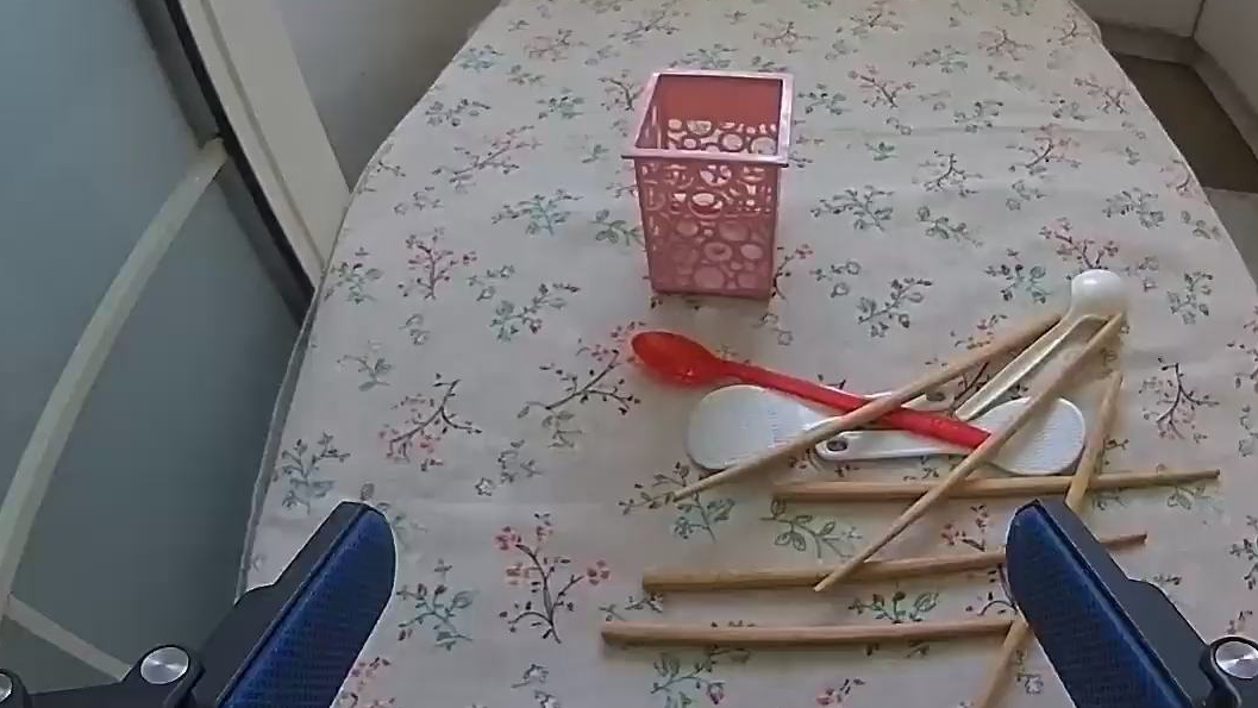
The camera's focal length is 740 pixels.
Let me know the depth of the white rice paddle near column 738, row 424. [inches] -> 14 inches
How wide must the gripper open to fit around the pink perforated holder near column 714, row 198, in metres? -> 0.07 metres
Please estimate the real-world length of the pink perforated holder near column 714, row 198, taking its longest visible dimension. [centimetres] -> 12 centimetres
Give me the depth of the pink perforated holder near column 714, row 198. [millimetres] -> 364 millimetres
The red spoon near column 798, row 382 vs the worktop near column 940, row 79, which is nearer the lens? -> the red spoon
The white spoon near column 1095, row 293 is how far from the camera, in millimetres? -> 393 millimetres
